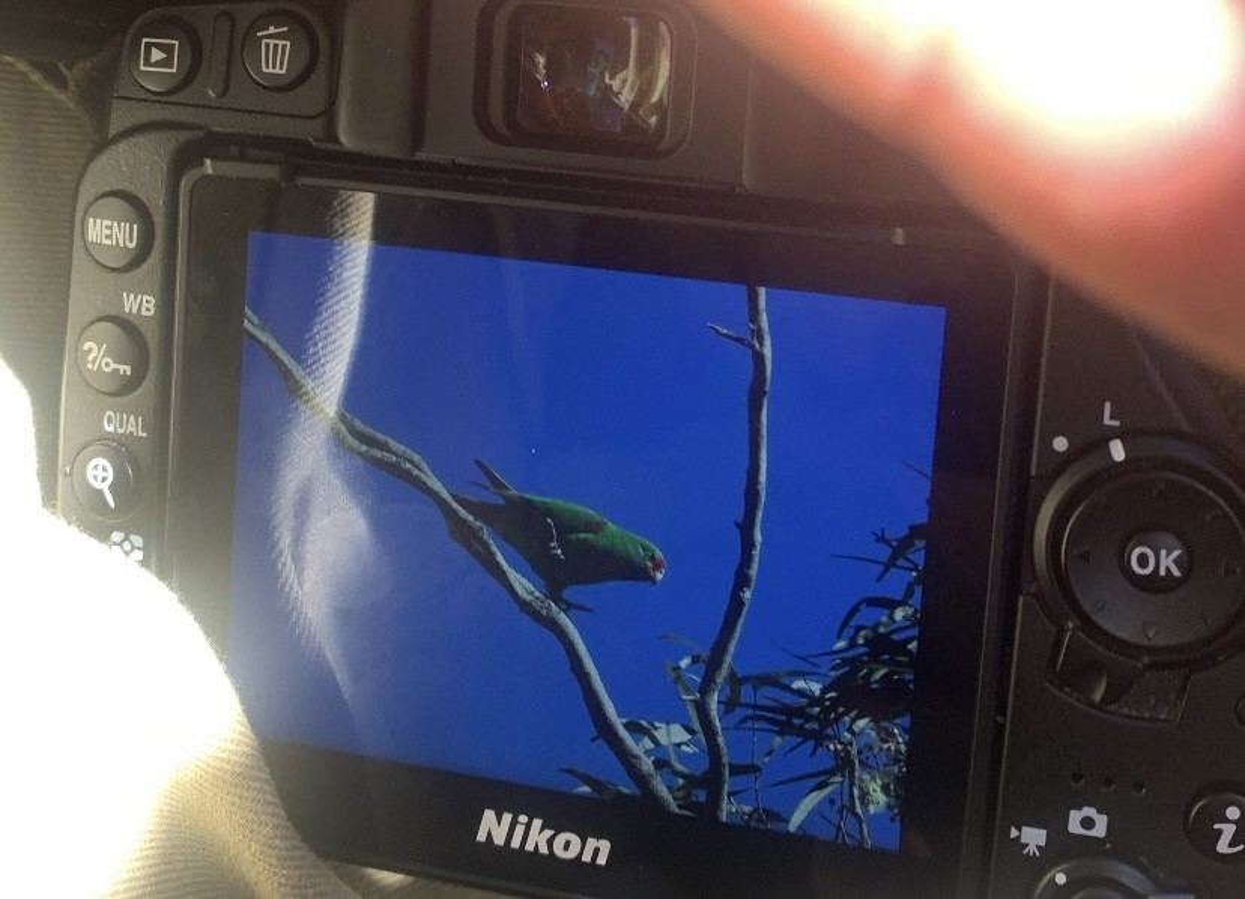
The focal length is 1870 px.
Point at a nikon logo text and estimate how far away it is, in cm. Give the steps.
Location: (539, 838)
Edges: (480, 824), (608, 854)
Size in pixels = √((608 - 480)² + (854 - 824)²) = 131 px
Physical size ≈ 1.2 cm
Depth = focal length × physical size / size in pixels = 1870 × 1.2 / 131 = 17.1 cm
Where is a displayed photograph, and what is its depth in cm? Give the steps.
Location: (588, 528)
Edges: (239, 438), (919, 618)
Size in pixels = √((919 - 239)² + (618 - 438)²) = 703 px
Physical size ≈ 6.2 cm
Depth = focal length × physical size / size in pixels = 1870 × 6.2 / 703 = 16.5 cm
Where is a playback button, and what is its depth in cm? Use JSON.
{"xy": [163, 56], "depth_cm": 17.2}
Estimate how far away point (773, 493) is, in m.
0.162
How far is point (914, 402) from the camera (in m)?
0.159
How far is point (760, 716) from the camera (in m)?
0.164
